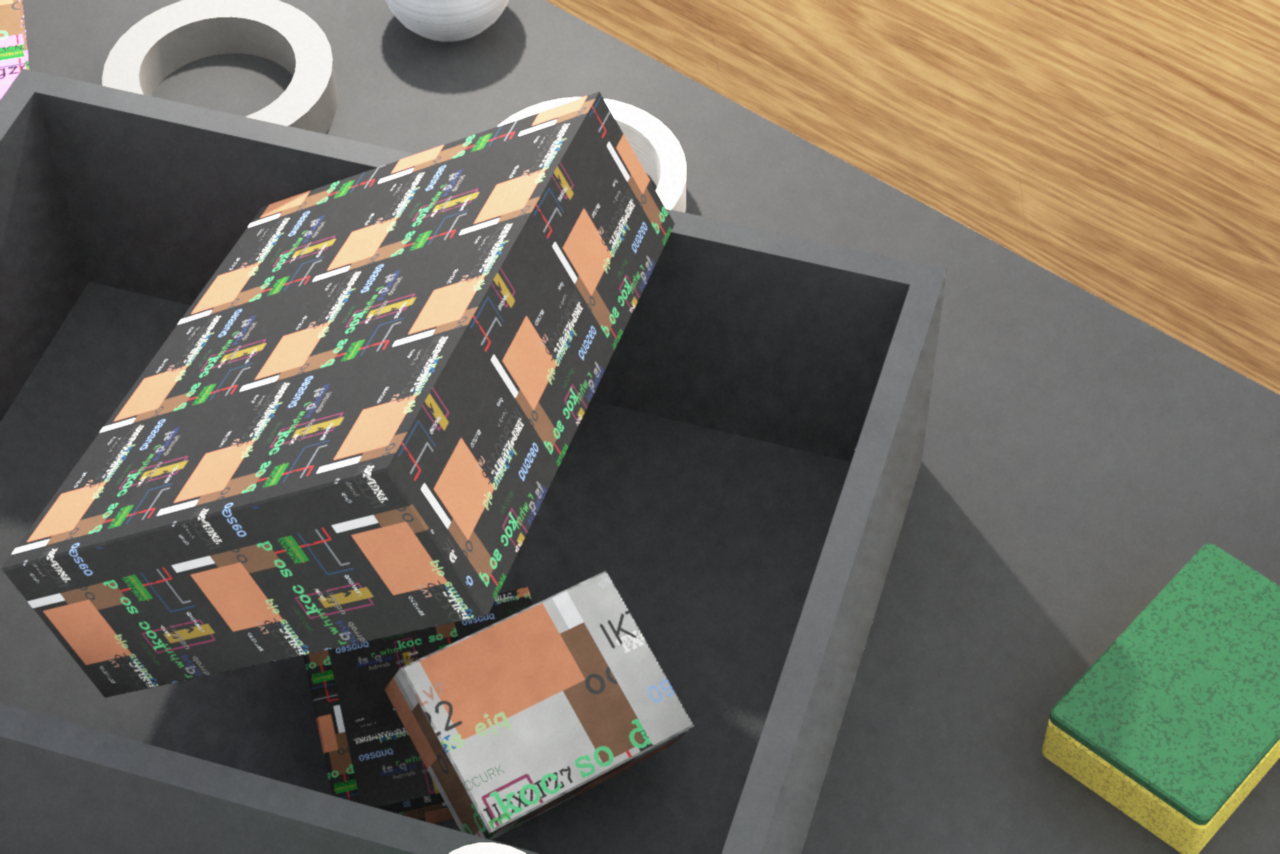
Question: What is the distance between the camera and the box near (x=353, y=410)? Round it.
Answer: I'd estimate 76 cm.

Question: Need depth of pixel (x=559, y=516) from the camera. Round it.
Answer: 98 cm or so.

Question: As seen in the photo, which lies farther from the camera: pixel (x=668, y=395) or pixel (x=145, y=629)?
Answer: Pixel (x=668, y=395), I'd say.

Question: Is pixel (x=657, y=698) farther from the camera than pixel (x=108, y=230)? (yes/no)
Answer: no

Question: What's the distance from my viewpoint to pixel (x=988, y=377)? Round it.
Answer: Around 103 cm.

